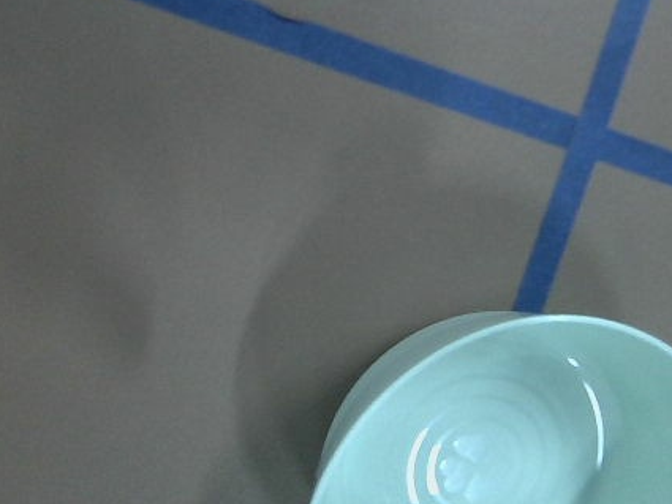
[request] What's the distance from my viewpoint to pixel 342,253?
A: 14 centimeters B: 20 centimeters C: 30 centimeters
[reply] B
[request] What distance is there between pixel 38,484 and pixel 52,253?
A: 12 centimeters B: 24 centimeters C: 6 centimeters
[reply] C
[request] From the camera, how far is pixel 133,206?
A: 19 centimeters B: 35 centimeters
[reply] A
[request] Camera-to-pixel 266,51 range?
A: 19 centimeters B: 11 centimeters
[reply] A
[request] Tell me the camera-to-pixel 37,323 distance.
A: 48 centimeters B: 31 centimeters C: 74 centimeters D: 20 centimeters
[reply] D
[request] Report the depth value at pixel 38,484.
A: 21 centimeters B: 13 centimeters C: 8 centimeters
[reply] A
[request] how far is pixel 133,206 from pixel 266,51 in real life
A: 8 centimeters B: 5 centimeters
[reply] B
